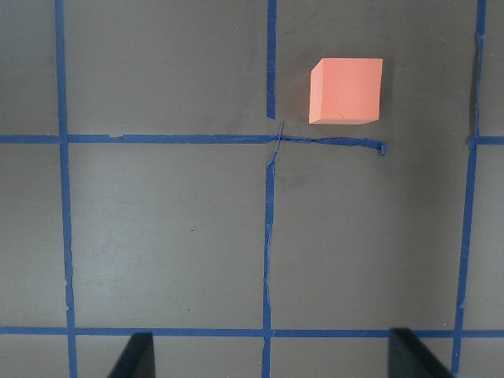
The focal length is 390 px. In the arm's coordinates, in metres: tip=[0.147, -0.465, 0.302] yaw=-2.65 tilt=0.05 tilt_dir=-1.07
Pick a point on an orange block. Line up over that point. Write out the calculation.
Orange block: at (344, 83)
Spot straight below the gripper: (252, 235)
Error right in the picture ≈ 0.094 m
Error up in the picture ≈ 0.162 m
Picture right, in the arm's axes = (cos(yaw), sin(yaw)) = (cos(-2.65), sin(-2.65)) = (-0.882, -0.472)
Picture up, in the arm's axes = (-sin(yaw), cos(yaw)) = (0.472, -0.882)
Move = error right · picture right + error up · picture up = 0.094 · (-0.882, -0.472) + 0.162 · (0.472, -0.882) = (-0.006, -0.187) m
Goal = tip + move = (0.147, -0.465) + (-0.006, -0.187) = (0.141, -0.652) m
Length of the move = √((-0.006)² + (-0.187)²) = 0.187 m
Lined up already (within 0.02 m)? 0.187 ≥ 0.02, so no
